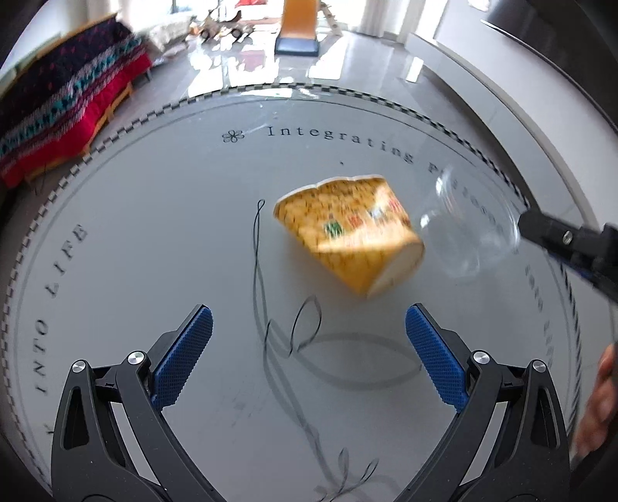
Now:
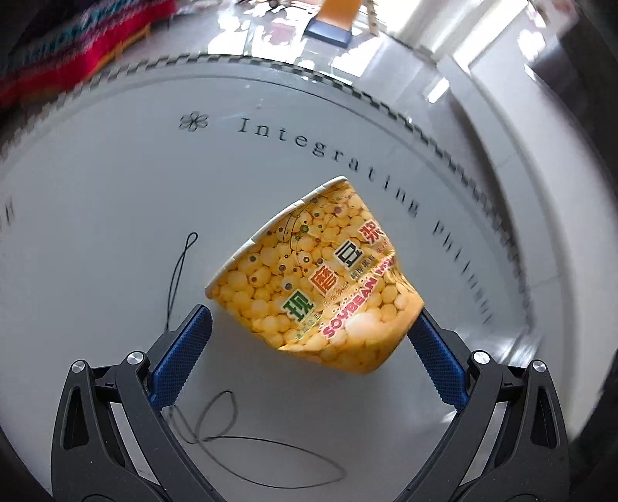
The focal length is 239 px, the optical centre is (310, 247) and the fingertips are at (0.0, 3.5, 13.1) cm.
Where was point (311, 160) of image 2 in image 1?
[326, 143]
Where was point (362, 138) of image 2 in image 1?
[357, 121]
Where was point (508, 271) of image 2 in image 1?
[520, 206]
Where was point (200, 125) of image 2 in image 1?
[239, 137]
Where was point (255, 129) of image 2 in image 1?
[280, 131]
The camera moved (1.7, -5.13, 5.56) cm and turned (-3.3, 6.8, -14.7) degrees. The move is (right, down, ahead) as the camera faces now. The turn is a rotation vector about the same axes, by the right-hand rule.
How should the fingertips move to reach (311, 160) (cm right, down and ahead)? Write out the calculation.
Match in image 1: (326, 143)
Lens distortion: too large to triangulate
Depth ≈ 16.8 cm
Right of the camera ≈ 0.1 cm
Down from the camera ≈ -6.4 cm
Offset = (right, down, depth) − fingertips = (0.1, -6.4, 16.8) − (0.0, 3.5, 13.1) = (0.1, -9.9, 3.7) cm
Would the fingertips close on that exact spot? no
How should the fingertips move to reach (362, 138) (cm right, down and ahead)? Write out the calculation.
Match in image 1: (357, 121)
Lens distortion: too large to triangulate
Depth ≈ 19.7 cm
Right of the camera ≈ 4.7 cm
Down from the camera ≈ -9.9 cm
Offset = (right, down, depth) − fingertips = (4.7, -9.9, 19.7) − (0.0, 3.5, 13.1) = (4.7, -13.4, 6.6) cm
Would the fingertips close on that exact spot? no
